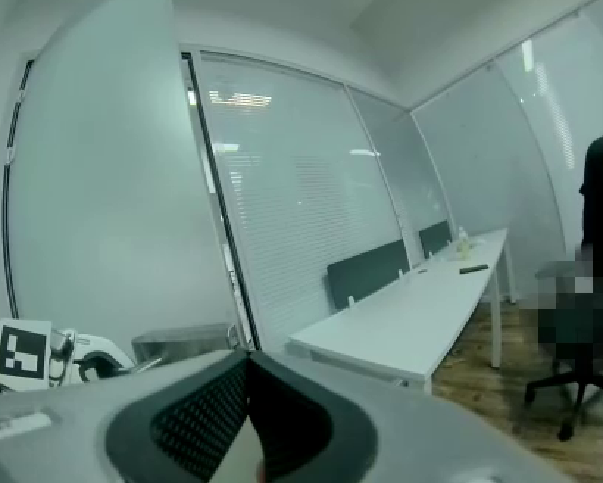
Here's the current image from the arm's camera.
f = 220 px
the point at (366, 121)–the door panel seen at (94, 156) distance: 72 in
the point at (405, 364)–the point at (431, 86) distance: 107 in
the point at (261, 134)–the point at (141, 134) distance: 23 in
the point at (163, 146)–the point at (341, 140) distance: 44 in
